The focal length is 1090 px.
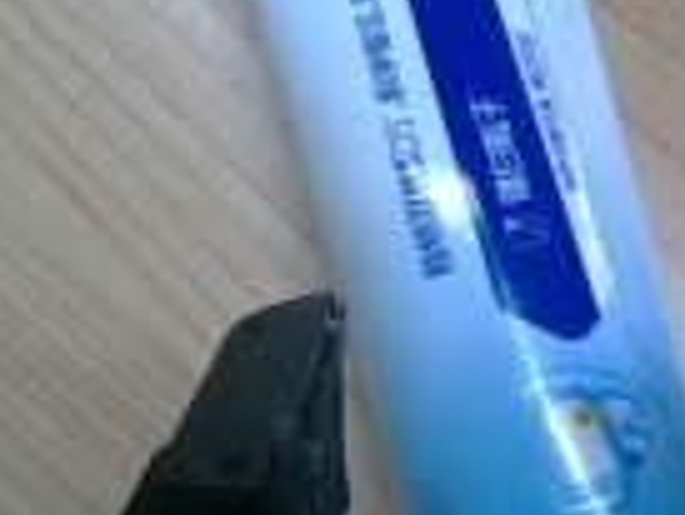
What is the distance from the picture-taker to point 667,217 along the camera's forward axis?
0.511 ft

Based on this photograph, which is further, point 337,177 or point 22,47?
point 22,47

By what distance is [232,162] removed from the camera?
6.66 inches

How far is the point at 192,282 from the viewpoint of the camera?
0.164 m

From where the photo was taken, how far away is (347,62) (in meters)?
0.151

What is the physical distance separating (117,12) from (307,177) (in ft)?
0.158

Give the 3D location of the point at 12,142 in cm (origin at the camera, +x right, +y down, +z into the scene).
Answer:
(-5.1, -1.8, 17.6)

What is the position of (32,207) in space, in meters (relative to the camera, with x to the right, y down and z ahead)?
(-0.047, -0.007, 0.172)

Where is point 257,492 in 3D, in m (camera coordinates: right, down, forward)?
(-0.005, 0.015, 0.071)

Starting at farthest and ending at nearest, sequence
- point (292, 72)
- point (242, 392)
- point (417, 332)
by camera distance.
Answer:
point (292, 72) → point (417, 332) → point (242, 392)

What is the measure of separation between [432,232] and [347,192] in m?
0.015

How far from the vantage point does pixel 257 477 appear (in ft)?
0.236

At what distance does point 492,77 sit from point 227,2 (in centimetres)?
5.4

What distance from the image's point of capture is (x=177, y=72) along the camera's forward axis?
0.576ft

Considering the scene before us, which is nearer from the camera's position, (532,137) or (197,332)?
(532,137)

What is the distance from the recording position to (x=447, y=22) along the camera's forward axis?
0.147 m

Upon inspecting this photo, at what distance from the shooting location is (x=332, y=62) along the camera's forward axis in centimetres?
15.3

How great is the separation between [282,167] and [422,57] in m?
0.032

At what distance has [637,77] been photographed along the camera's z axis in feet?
0.537

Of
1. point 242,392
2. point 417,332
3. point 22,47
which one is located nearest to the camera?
point 242,392

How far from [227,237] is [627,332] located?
6.4 cm

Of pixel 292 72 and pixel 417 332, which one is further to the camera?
pixel 292 72

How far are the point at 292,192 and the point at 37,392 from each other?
47 millimetres
